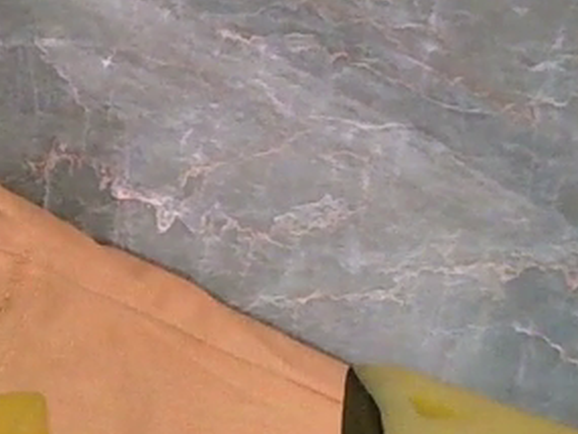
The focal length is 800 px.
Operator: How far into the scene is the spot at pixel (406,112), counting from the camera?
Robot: Looks like 0.22 m.
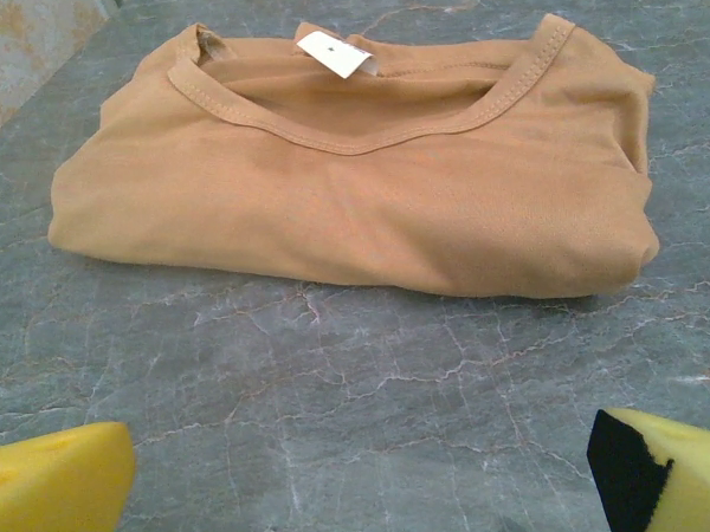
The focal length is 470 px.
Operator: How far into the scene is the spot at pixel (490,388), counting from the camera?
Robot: Looks like 0.16 m.
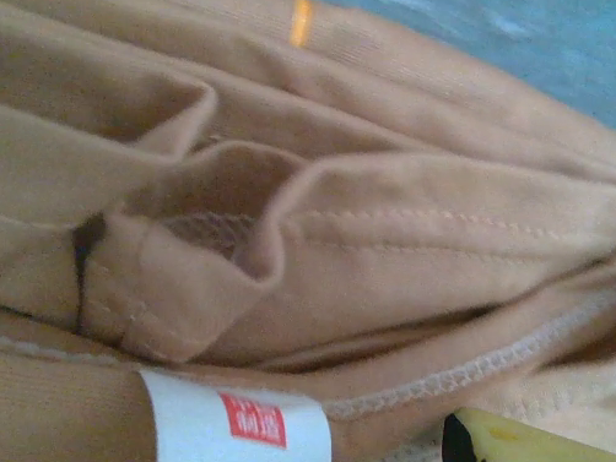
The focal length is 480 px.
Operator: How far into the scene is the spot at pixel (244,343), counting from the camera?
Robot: Looks like 0.09 m.
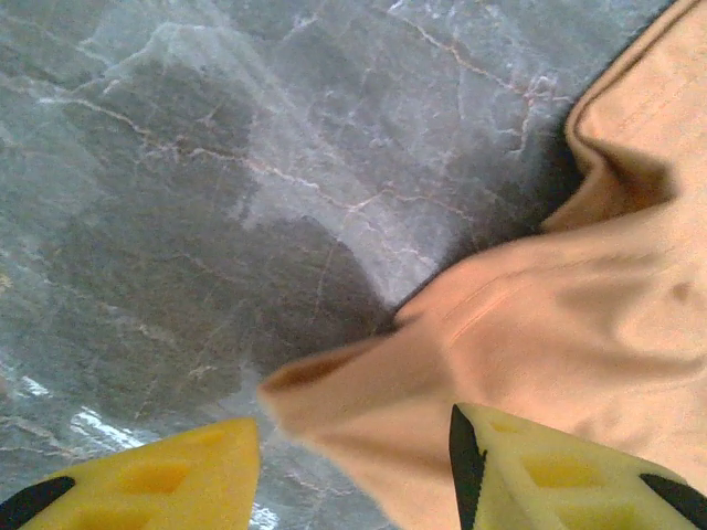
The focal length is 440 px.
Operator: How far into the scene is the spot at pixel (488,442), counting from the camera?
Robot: Looks like 0.07 m.
